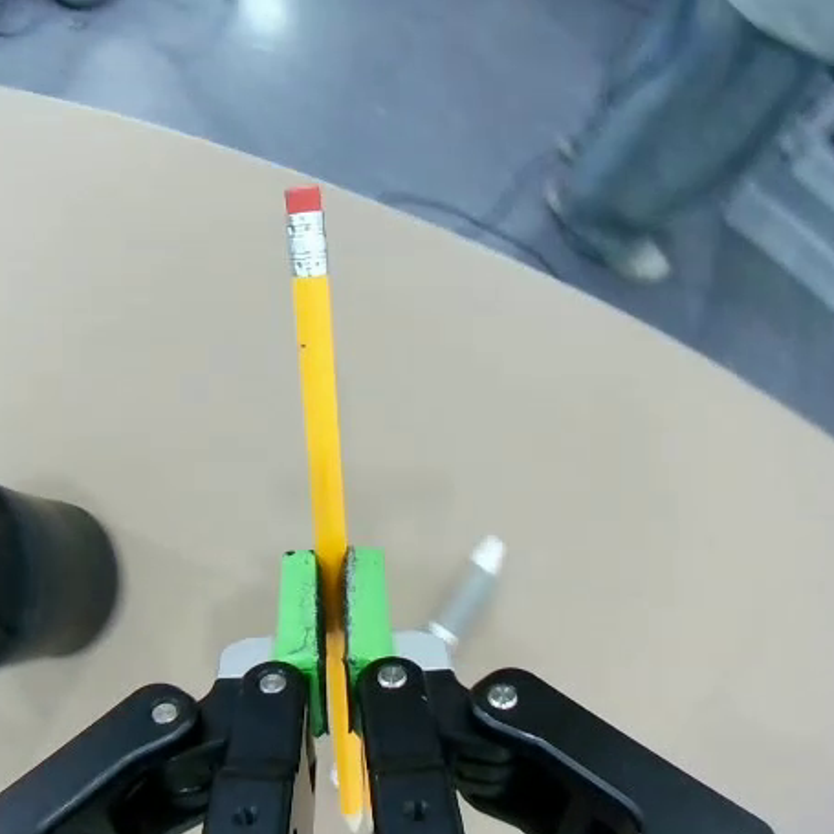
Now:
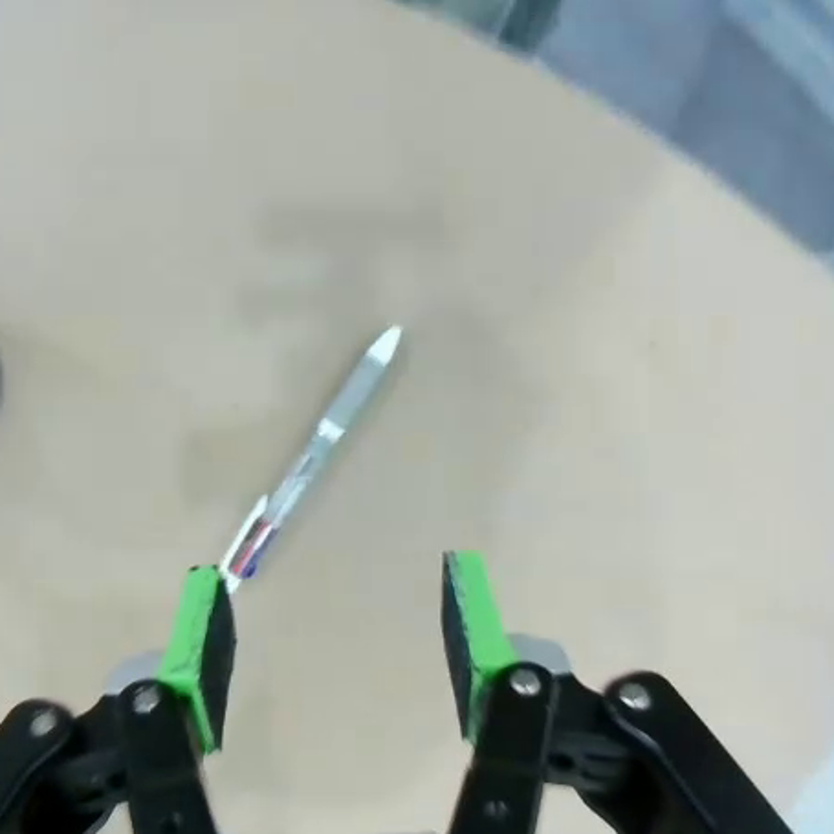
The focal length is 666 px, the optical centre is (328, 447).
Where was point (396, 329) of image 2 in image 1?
[495, 538]
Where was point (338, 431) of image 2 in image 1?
[447, 634]
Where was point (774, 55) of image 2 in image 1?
[776, 258]
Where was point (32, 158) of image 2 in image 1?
[161, 380]
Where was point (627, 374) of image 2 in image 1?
[694, 564]
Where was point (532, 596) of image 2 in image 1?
hidden
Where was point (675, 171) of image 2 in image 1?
[717, 380]
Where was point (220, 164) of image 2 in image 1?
[336, 396]
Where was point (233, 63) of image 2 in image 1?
[344, 305]
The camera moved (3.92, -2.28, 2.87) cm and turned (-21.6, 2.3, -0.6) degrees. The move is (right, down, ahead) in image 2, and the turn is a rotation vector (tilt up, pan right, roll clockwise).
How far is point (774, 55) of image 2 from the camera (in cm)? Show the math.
In image 1: (776, 258)
Lens distortion: too large to triangulate
Estimated depth ≈ 106.2 cm
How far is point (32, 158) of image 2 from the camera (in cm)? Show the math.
In image 1: (161, 380)
Lens distortion: too large to triangulate
Estimated depth ≈ 26.8 cm
